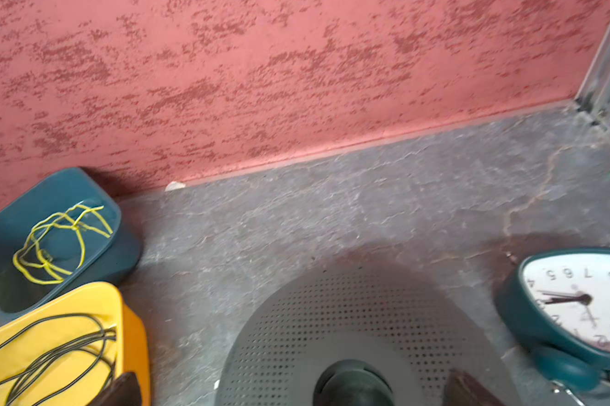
Question: In a selfie-style mirrored version of this photo, is the teal alarm clock at (582, 307) on the left side?
A: yes
B: no
Answer: A

Question: To shift the view from the dark grey perforated plastic spool at (362, 312) toward the teal alarm clock at (582, 307), should the camera pan left or right?
A: left
B: right
Answer: B

